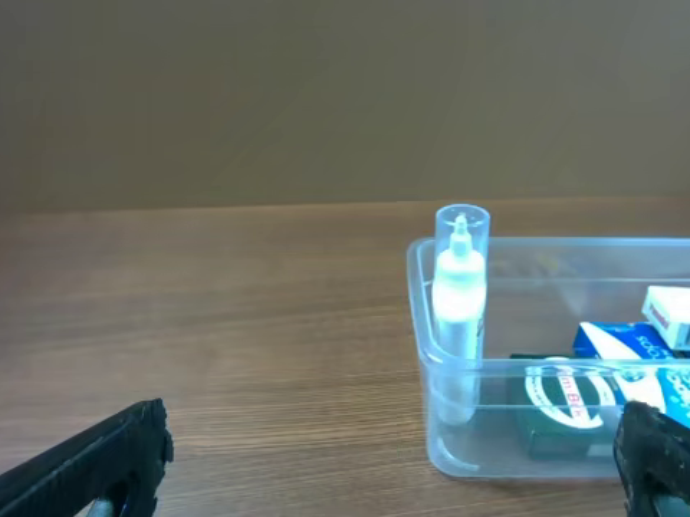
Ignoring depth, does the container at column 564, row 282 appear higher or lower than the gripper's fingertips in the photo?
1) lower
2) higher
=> 2
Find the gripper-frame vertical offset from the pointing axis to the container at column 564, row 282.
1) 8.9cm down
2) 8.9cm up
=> 1
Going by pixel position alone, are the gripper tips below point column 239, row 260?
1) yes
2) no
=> 1
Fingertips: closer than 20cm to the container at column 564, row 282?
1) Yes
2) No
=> 2
